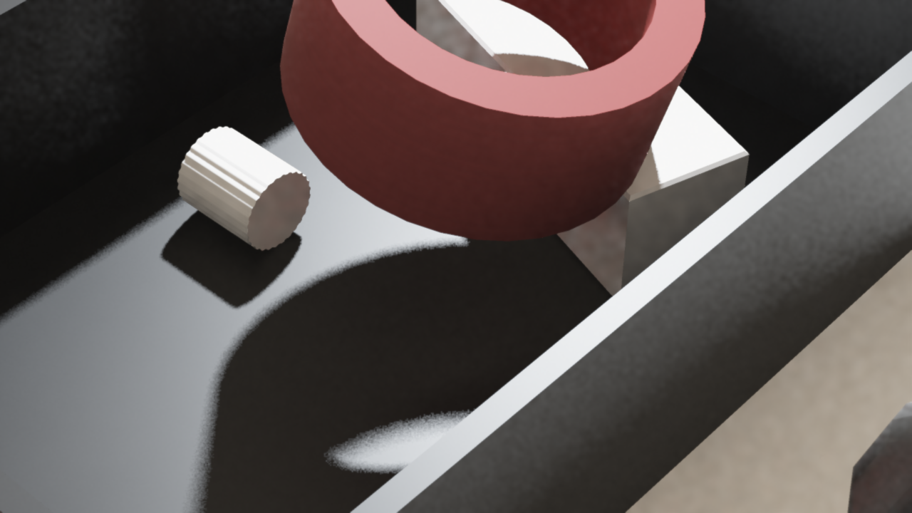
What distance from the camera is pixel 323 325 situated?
1.866 ft

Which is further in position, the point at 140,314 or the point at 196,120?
the point at 196,120

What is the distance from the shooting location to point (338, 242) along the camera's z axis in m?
0.593

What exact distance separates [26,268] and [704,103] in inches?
8.31

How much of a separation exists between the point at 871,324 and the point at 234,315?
0.578 feet

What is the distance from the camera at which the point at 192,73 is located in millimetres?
623

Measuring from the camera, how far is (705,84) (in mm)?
647

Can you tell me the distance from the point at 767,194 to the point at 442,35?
149mm

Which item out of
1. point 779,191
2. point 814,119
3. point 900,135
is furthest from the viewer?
point 814,119

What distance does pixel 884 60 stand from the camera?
0.598 metres

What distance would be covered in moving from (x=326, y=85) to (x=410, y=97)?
0.097 feet

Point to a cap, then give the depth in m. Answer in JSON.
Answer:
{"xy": [244, 188], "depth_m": 0.576}

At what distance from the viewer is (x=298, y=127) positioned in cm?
53.6

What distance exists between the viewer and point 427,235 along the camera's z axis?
0.596 m

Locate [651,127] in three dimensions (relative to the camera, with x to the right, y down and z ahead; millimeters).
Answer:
(49, -32, 525)

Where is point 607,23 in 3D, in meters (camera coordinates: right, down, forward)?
(0.041, -0.063, 0.561)

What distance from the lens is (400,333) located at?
0.567m

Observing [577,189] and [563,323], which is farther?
[563,323]
